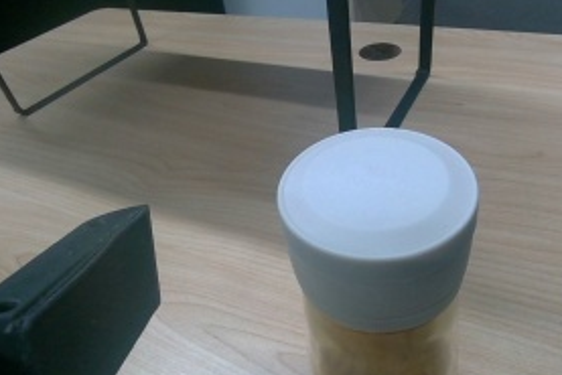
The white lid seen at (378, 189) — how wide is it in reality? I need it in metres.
For the white lid seen at (378, 189), the width is 0.067 m.
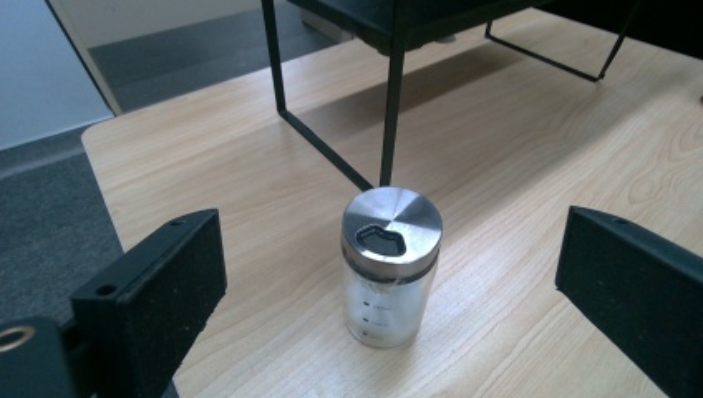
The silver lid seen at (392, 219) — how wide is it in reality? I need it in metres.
For the silver lid seen at (392, 219), the width is 0.069 m.
